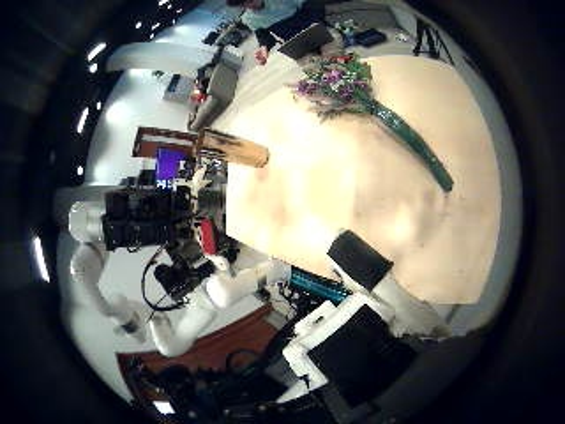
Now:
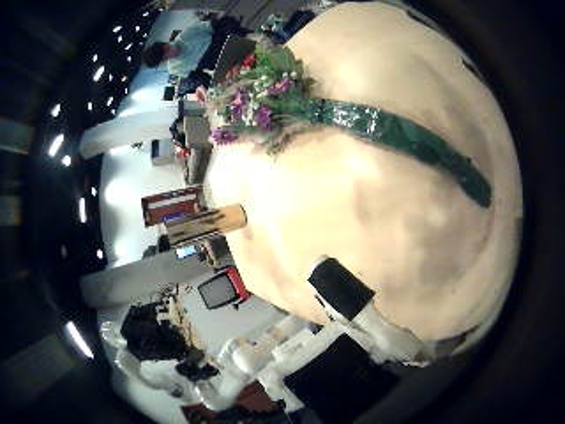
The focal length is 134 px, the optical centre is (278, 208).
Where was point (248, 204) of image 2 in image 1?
[275, 150]
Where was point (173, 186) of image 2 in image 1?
[174, 126]
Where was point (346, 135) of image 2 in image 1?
[379, 124]
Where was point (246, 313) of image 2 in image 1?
hidden
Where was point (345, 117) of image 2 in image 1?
[383, 114]
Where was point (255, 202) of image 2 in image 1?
[285, 148]
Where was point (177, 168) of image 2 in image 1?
[185, 110]
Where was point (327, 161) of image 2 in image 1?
[360, 135]
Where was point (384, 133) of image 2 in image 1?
[400, 130]
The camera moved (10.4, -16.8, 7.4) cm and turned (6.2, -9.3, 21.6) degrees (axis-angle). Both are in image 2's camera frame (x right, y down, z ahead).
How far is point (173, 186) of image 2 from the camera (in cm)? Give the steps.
Match in image 1: (174, 126)
Lens distortion: too large to triangulate
Depth by eye ≈ 320.8 cm
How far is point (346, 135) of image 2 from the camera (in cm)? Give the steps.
Match in image 1: (379, 124)
Lens distortion: too large to triangulate
Depth by eye ≈ 18.6 cm
